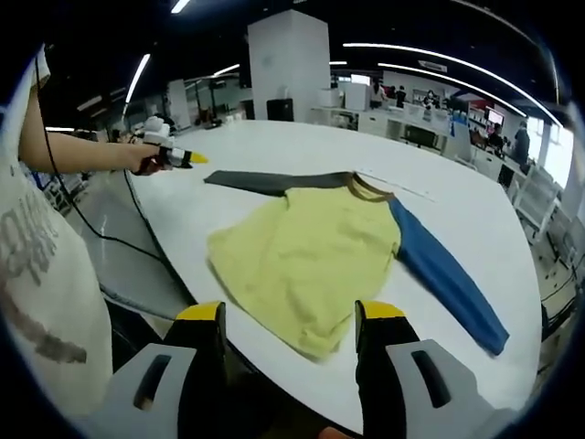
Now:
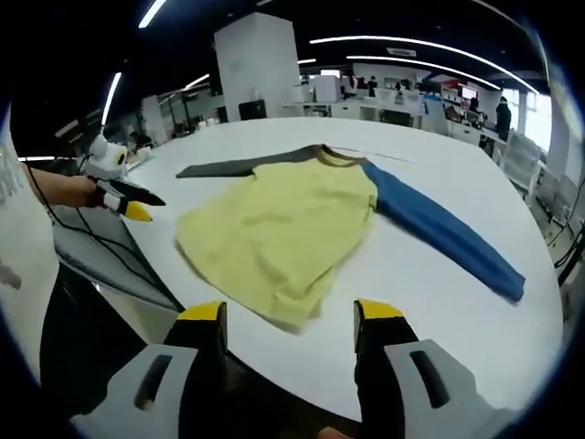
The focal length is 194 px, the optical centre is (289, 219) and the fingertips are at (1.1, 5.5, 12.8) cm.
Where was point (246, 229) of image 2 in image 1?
[278, 261]
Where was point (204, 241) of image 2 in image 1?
[238, 268]
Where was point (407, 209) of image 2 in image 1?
[423, 259]
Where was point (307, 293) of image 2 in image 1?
[331, 332]
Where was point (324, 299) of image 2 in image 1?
[343, 337]
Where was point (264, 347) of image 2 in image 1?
[291, 370]
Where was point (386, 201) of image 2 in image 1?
[406, 251]
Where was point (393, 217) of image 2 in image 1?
[410, 266]
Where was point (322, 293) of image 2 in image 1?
[343, 333]
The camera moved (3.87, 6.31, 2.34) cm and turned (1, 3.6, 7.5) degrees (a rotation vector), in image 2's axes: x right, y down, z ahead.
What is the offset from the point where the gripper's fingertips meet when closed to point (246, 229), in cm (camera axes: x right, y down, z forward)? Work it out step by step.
Match in image 1: (278, 261)
Lens distortion: small
Without the rotation = (278, 261) rotated by (-1, -3.6, -7.5) degrees = (272, 267)
Parallax in y = 267 - 229 = 38 px
Pixels from centre = 267 - 219 = 48 px
Depth = (focal length × move down - pixels from centre × move ahead) / parallax = (194 × 6.31 - 48 × 2.34) / 38 = (1224.14 - 112.32) / 38 = 1111.82 / 38 = 29.3 cm
Right of the camera ≈ -6.7 cm
Down from the camera ≈ 1.5 cm
Offset = (right, down, depth) - fingertips = (-6.7, 1.5, 29.3) - (1.1, 5.5, 12.8) = (-7.8, -4.0, 16.5) cm
Would the fingertips close on that exact spot? no
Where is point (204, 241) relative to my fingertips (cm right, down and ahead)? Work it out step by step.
Match in image 1: (238, 268)
Lens distortion: small
Without the rotation = (238, 268) rotated by (-1, -3.6, -7.5) degrees = (232, 280)
Parallax in y = 280 - 241 = 39 px
Pixels from centre = 280 - 219 = 61 px
Depth = (focal length × move down - pixels from centre × move ahead) / parallax = (194 × 6.31 - 61 × 2.34) / 39 = (1224.14 - 142.74) / 39 = 1081.4 / 39 = 27.7 cm
Right of the camera ≈ -13.2 cm
Down from the camera ≈ 3.5 cm
Offset = (right, down, depth) - fingertips = (-13.2, 3.5, 27.7) - (1.1, 5.5, 12.8) = (-14.3, -2.0, 14.9) cm
Would the fingertips close on that exact spot? no
